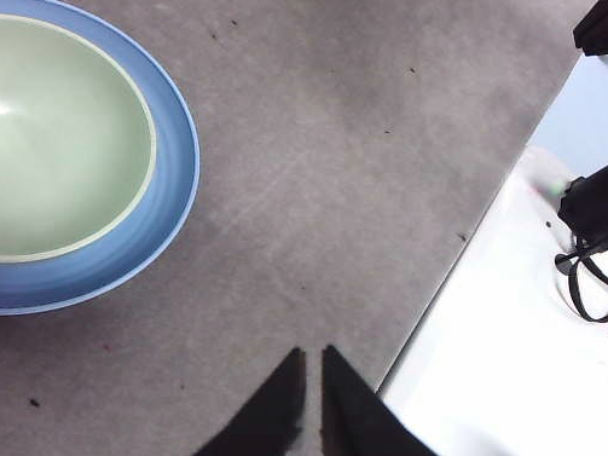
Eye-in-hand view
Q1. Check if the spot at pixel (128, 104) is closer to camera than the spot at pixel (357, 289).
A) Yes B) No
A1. A

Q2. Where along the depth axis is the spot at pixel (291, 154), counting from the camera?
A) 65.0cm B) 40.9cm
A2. B

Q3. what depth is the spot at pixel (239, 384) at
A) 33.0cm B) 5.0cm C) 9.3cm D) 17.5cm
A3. A

